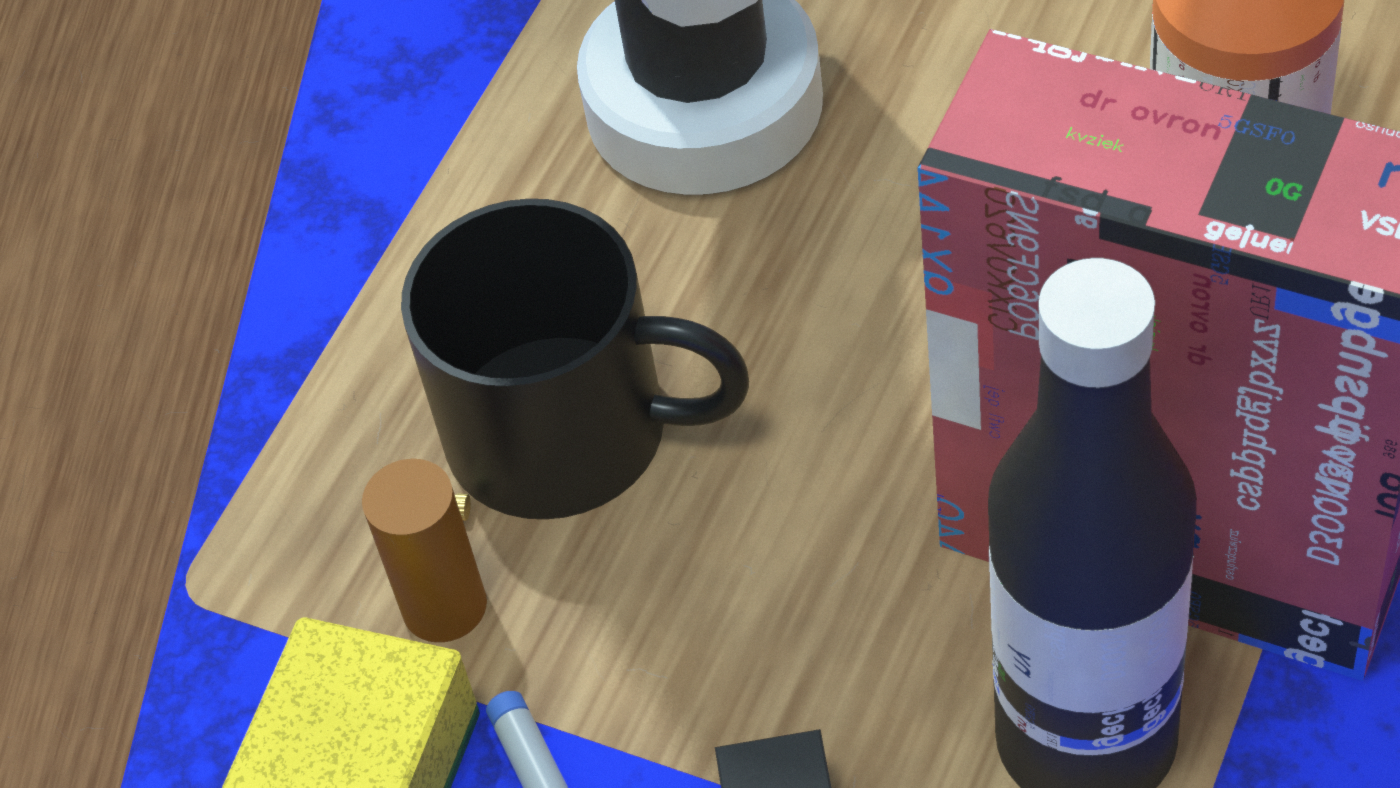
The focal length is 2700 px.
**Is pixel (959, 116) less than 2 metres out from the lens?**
Yes.

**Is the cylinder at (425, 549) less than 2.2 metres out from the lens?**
Yes.

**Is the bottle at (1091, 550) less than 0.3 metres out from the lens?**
No.

